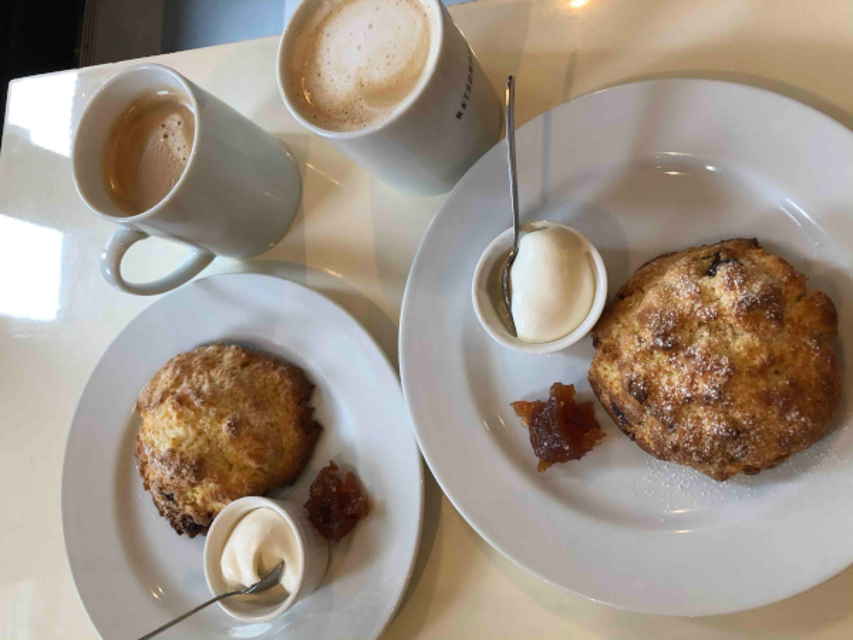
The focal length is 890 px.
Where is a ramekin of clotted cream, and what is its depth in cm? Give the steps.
Pixel: (540, 288)
Edges: (479, 322), (600, 255)
Span in pixels = √((600 − 479)² + (322 − 255)²) = 138 px
Actual span ≈ 6.6 cm
Distance = focal length × actual span / span in pixels = 890 × 6.6 / 138 = 42.6 cm
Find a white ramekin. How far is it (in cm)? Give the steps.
Pixel: (492, 292)
Edges: (471, 289), (606, 296)
Span in pixels = √((606 − 471)² + (296 − 289)²) = 135 px
Actual span ≈ 6.6 cm
Distance = focal length × actual span / span in pixels = 890 × 6.6 / 135 = 43.5 cm
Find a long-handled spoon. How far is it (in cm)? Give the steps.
Pixel: (515, 201)
Edges: (512, 78), (512, 334)
Span in pixels = 334 − 78 = 256 px
Actual span ≈ 12.4 cm
Distance = focal length × actual span / span in pixels = 890 × 12.4 / 256 = 43.1 cm
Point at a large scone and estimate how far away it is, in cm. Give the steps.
Pixel: (720, 360)
Edges: (594, 340), (839, 377)
Span in pixels = √((839 − 594)² + (377 − 340)²) = 248 px
Actual span ≈ 11.1 cm
Distance = focal length × actual span / span in pixels = 890 × 11.1 / 248 = 39.8 cm
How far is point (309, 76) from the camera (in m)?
0.43
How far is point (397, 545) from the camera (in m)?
0.44
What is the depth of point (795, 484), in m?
0.40
